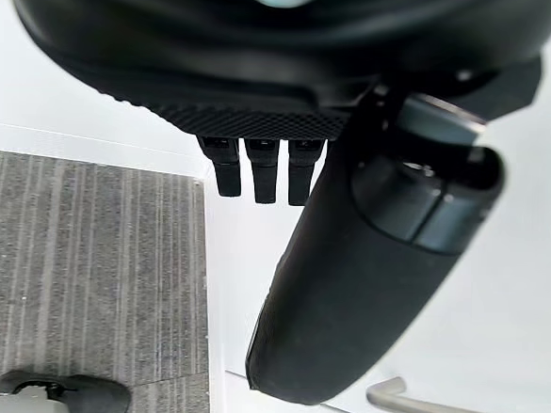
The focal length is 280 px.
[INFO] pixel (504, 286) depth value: 5 inches.
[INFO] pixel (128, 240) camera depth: 22 inches.
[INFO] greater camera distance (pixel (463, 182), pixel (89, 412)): Pixel (89, 412).
